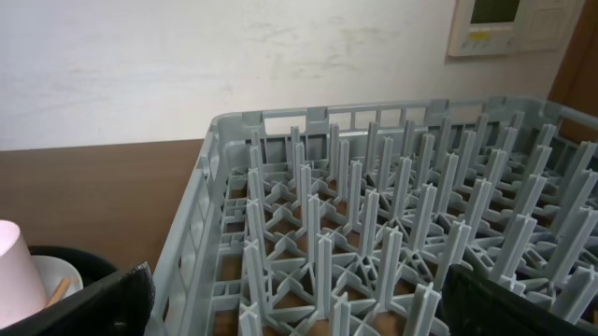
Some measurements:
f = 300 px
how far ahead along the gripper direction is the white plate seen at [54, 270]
Roughly 15.6 centimetres ahead of the tips.
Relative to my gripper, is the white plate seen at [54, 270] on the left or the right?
Should be left.
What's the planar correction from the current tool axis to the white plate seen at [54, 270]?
You'd move 24.2 centimetres left and 14.7 centimetres down.
